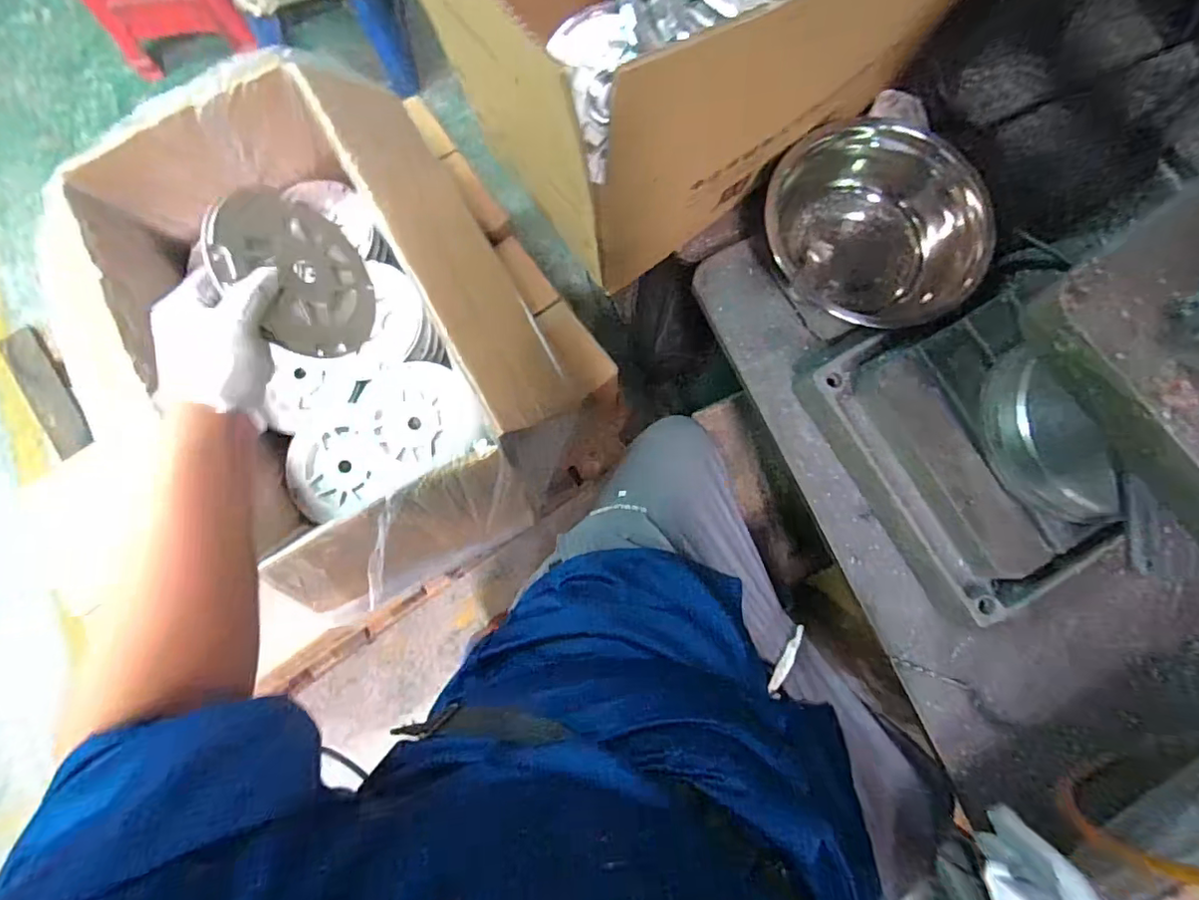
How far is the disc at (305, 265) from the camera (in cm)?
45.0
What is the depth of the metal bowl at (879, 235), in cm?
61.4
